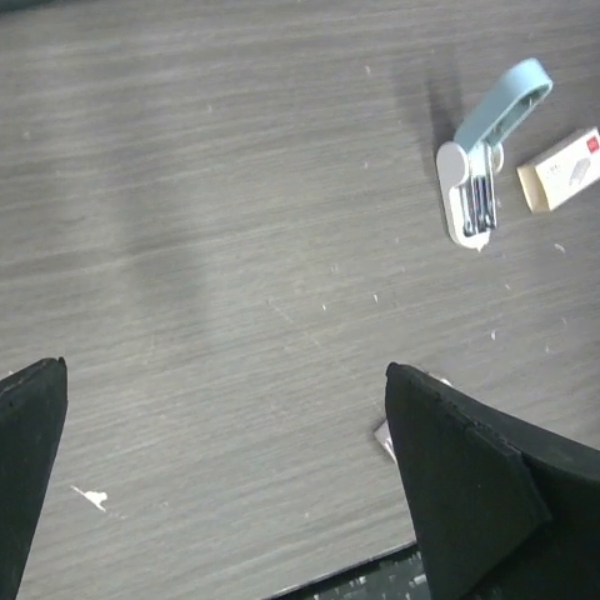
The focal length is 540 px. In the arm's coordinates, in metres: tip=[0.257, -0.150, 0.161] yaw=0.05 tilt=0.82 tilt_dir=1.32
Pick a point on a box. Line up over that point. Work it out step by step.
Box: pixel (555, 175)
Spot straight below the gripper: (146, 312)
Error right in the image ≈ 0.249 m
Error up in the image ≈ 0.080 m
Image right, in the arm's axes = (cos(yaw), sin(yaw)) = (cos(0.05), sin(0.05)) = (0.999, 0.050)
Image up, in the arm's axes = (-sin(yaw), cos(yaw)) = (-0.050, 0.999)
Move = error right × image right + error up × image up = 0.249 × (0.999, 0.050) + 0.080 × (-0.050, 0.999) = (0.245, 0.092) m
Target = tip + move = (0.257, -0.150) + (0.245, 0.092) = (0.502, -0.058) m
Length of the move = √(0.245² + 0.092²) = 0.262 m
Lined up to begin with (within 0.02 m)? 0.262 ≥ 0.02, so no
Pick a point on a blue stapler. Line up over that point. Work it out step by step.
Blue stapler: pixel (466, 155)
Spot straight below the gripper: (146, 312)
Error right in the image ≈ 0.177 m
Error up in the image ≈ 0.086 m
Image right, in the arm's axes = (cos(yaw), sin(yaw)) = (cos(0.05), sin(0.05)) = (0.999, 0.050)
Image up, in the arm's axes = (-sin(yaw), cos(yaw)) = (-0.050, 0.999)
Move = error right × image right + error up × image up = 0.177 × (0.999, 0.050) + 0.086 × (-0.050, 0.999) = (0.173, 0.095) m
Target = tip + move = (0.257, -0.150) + (0.173, 0.095) = (0.430, -0.055) m
Length of the move = √(0.173² + 0.095²) = 0.197 m
Lined up to begin with (within 0.02 m)? 0.197 ≥ 0.02, so no
